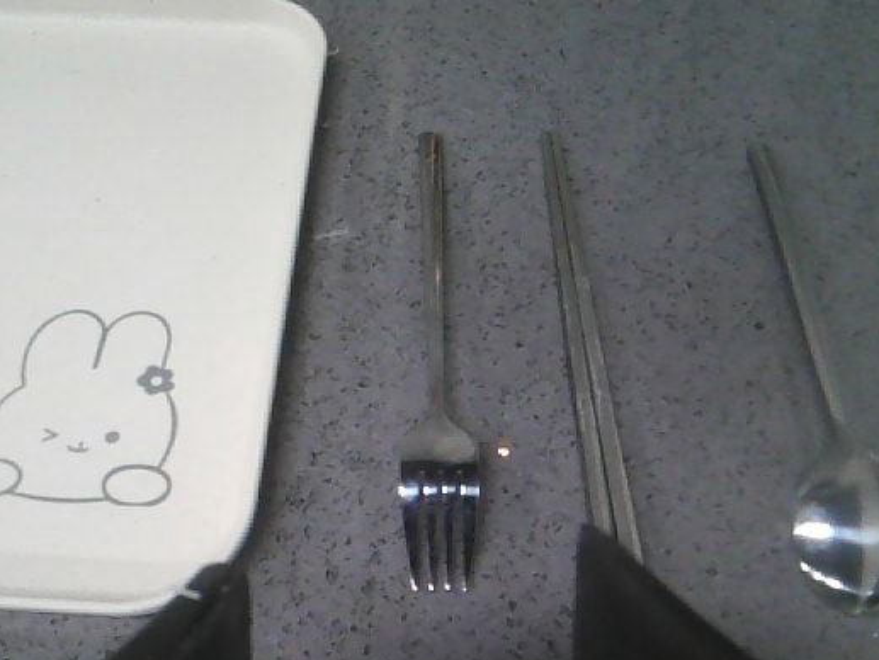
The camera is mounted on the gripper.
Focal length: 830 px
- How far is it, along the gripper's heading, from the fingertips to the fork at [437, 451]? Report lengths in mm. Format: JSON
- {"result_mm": 137}
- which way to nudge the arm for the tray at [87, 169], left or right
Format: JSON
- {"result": "left"}
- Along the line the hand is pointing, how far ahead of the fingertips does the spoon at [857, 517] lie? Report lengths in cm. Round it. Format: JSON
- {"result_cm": 13}
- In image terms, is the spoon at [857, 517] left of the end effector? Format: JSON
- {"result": false}
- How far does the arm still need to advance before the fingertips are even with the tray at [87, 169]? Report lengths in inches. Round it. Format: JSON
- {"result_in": 9}
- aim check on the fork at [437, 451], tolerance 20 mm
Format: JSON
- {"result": false}
